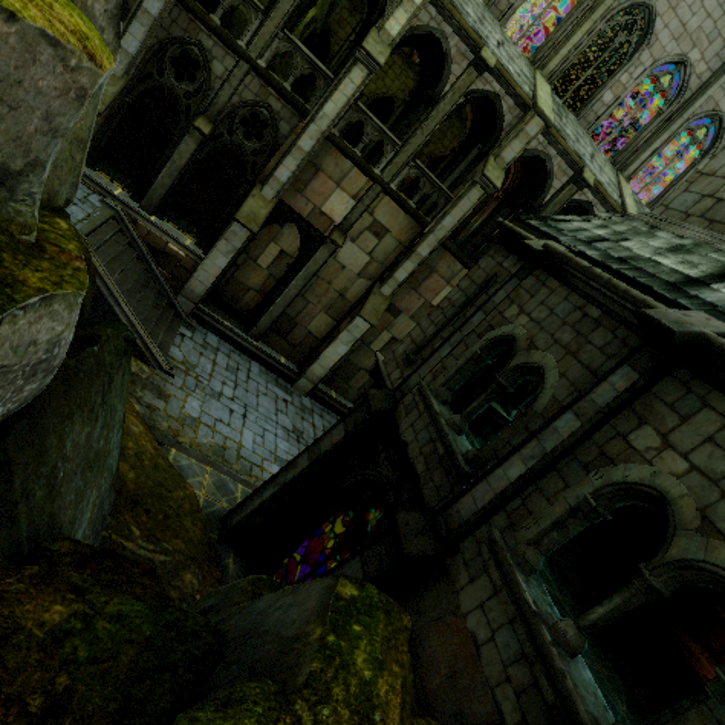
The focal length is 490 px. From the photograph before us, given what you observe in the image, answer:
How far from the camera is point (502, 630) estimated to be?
587cm

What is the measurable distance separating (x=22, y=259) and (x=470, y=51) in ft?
60.2

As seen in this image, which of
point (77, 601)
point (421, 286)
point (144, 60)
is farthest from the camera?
point (421, 286)

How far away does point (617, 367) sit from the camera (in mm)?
6531

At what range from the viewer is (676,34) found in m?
20.5

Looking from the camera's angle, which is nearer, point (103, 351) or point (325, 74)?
point (103, 351)

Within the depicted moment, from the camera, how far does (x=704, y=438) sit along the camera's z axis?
543 centimetres

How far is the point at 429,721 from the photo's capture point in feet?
12.3

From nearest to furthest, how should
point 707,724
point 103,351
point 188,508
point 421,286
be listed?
point 707,724 < point 103,351 < point 188,508 < point 421,286

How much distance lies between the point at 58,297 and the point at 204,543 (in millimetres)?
9139

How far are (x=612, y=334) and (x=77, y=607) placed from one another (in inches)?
275

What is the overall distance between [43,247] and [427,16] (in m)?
17.5

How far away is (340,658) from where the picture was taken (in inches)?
120

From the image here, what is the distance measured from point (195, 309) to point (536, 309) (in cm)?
1388

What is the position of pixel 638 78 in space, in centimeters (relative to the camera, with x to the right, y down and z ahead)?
(1141, -1185, 2109)

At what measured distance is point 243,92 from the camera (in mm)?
16327

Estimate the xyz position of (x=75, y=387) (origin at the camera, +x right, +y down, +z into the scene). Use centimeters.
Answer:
(-297, 26, 487)

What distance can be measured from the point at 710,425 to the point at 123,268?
51.2 feet

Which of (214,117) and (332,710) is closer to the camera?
(332,710)

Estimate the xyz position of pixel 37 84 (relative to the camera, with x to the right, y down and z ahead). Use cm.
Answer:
(-187, -160, 268)

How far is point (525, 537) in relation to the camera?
6335 mm

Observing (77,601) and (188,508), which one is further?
(188,508)

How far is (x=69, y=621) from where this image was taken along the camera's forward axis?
3.16 metres
